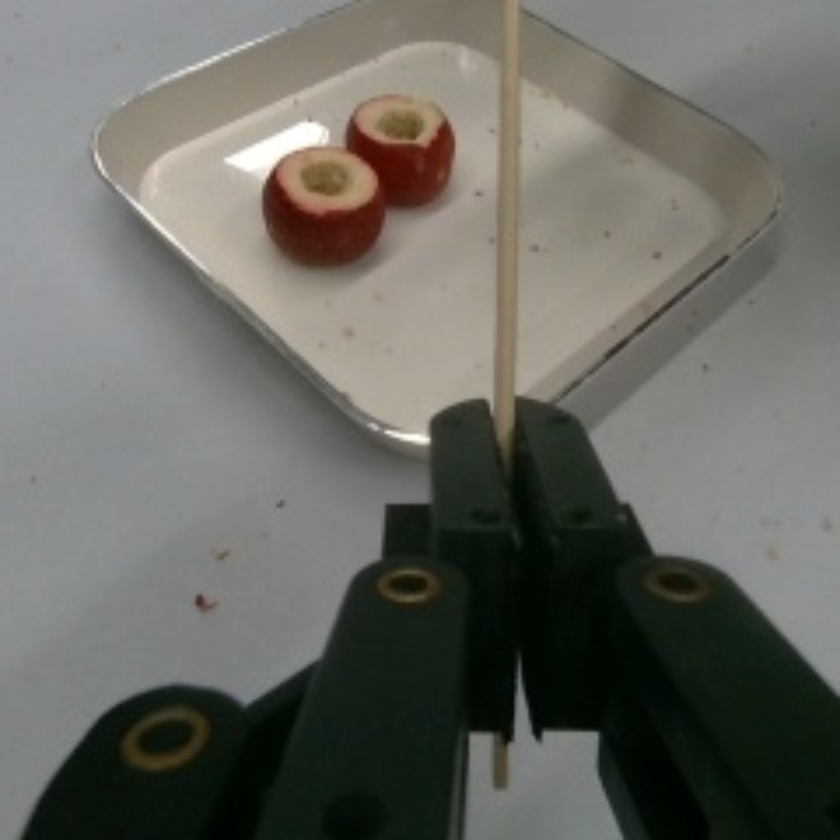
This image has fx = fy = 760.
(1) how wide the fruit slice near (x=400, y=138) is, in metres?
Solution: approx. 0.027 m
